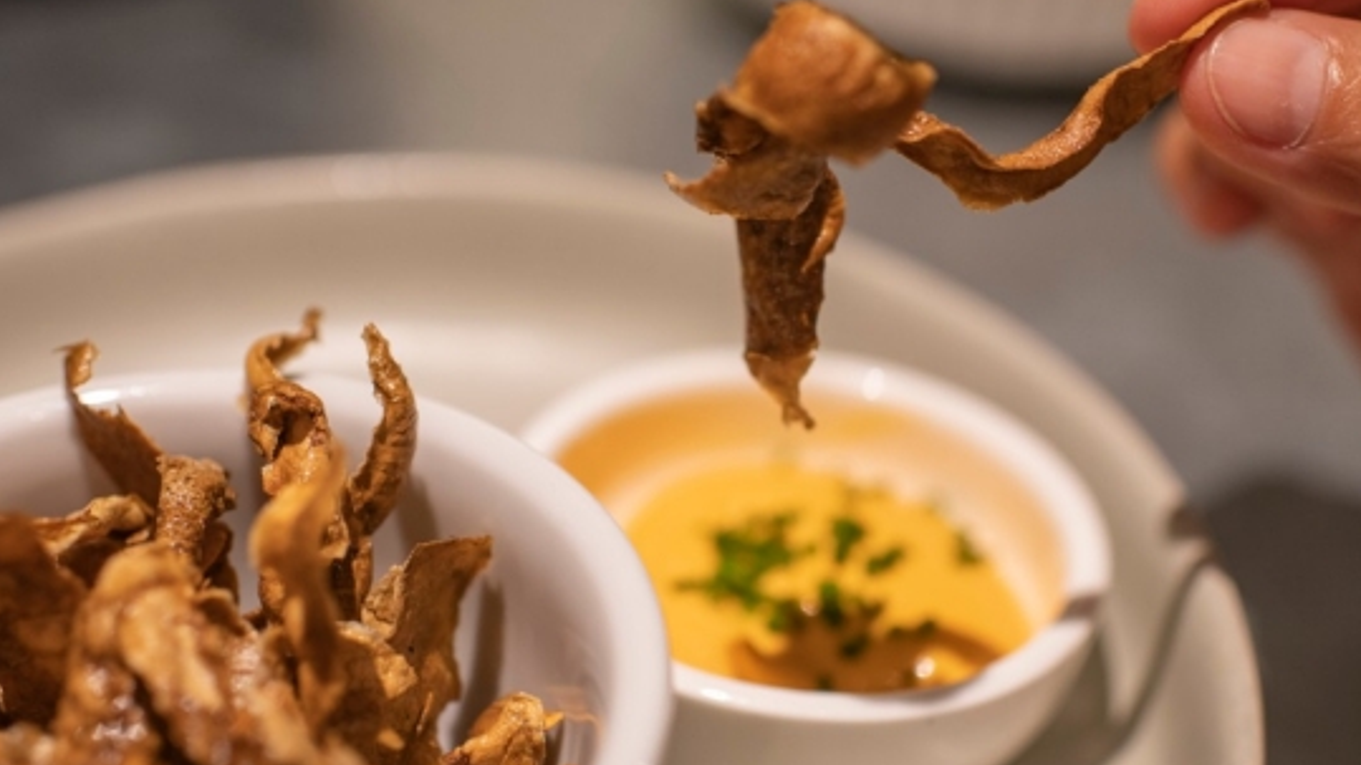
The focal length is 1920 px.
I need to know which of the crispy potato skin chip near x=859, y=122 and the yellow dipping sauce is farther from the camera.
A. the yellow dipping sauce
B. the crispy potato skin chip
A. the yellow dipping sauce
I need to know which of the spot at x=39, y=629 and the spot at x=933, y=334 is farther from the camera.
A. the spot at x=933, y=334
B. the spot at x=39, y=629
A. the spot at x=933, y=334
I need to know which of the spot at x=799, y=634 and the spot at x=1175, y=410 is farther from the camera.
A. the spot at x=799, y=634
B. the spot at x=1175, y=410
B. the spot at x=1175, y=410
